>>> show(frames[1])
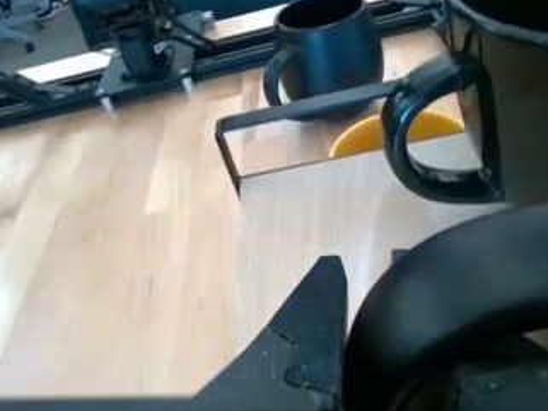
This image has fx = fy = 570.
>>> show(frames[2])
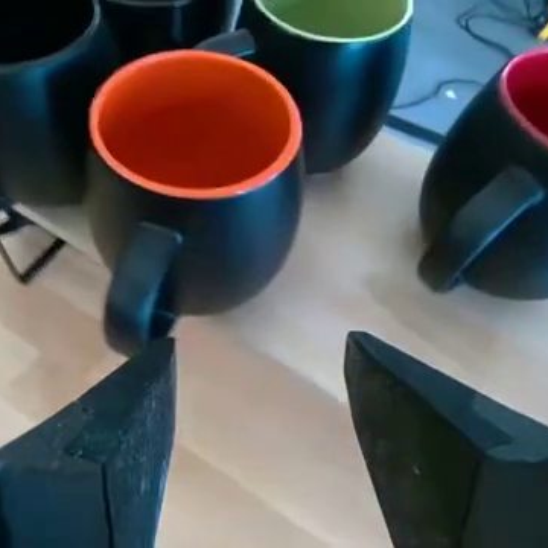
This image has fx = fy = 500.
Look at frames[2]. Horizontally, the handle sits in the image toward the right.
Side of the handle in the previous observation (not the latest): right.
